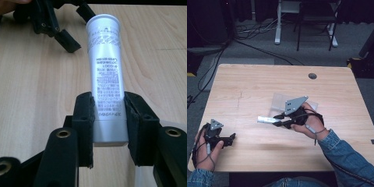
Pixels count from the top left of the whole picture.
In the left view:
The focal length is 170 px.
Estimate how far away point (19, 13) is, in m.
0.307
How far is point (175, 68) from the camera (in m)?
0.286
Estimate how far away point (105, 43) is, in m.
0.096
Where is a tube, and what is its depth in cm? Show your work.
Location: (105, 58)
Endpoints: (103, 14), (110, 145)
Size in the image = sqrt((110 - 103)^2 + (145 - 14)^2) = 131 px
Real size ≈ 7.4 cm
Depth = focal length * real size / size in the image = 170 * 7.4 / 131 = 9.6 cm
